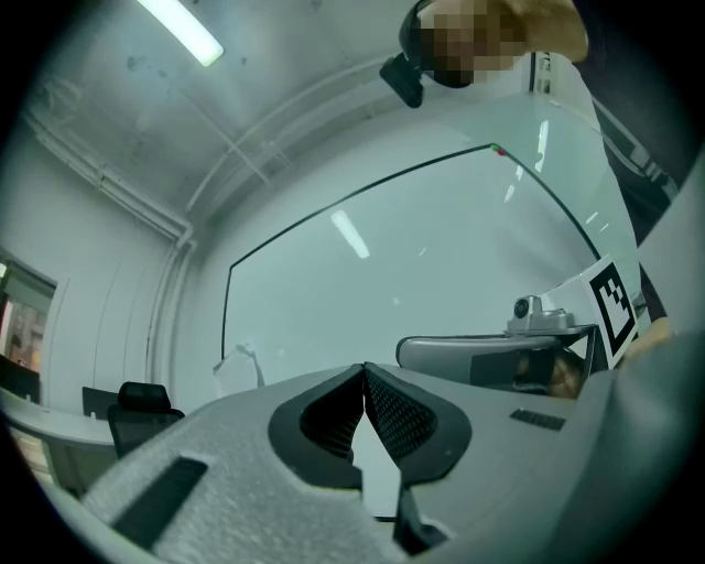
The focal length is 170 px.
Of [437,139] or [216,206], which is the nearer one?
[437,139]

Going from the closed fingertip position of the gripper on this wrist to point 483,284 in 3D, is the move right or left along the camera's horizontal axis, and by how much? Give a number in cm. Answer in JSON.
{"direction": "right", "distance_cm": 23.4}

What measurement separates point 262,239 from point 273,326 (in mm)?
1073

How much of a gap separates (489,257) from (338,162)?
4.646 ft

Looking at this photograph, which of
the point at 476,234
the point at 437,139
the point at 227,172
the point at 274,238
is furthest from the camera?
the point at 227,172

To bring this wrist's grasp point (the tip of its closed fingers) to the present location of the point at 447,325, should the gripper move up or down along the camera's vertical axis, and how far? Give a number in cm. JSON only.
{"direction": "down", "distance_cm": 2.6}

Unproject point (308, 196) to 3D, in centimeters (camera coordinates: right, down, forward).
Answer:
(-36.7, -66.6, 118.6)

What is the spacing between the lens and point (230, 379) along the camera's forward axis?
438 millimetres

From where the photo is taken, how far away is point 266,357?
41.7 centimetres

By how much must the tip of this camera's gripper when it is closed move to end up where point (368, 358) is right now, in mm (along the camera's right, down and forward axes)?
(16, 99, 203)

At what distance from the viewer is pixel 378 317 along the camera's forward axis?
0.337 m

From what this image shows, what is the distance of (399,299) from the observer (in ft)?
1.091

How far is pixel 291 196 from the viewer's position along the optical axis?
4.297 ft

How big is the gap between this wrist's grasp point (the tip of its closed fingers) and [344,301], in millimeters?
274

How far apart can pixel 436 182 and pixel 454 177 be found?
0.053 metres

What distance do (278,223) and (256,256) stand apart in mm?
761

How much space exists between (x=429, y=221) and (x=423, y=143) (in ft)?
3.511

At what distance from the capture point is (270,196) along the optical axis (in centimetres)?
151.1

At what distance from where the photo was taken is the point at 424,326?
11.55 inches

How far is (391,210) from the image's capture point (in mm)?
421

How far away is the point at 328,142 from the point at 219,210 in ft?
5.817

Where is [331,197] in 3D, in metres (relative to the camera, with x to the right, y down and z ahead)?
(-0.173, -0.582, 1.068)

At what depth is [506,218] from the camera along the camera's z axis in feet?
0.949

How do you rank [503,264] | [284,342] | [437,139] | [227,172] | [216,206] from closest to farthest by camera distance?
[503,264]
[284,342]
[437,139]
[227,172]
[216,206]

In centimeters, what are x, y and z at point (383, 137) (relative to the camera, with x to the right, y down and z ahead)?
(23.7, -124.4, 115.1)

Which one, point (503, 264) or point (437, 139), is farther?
point (437, 139)

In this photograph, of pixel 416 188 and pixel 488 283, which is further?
pixel 416 188
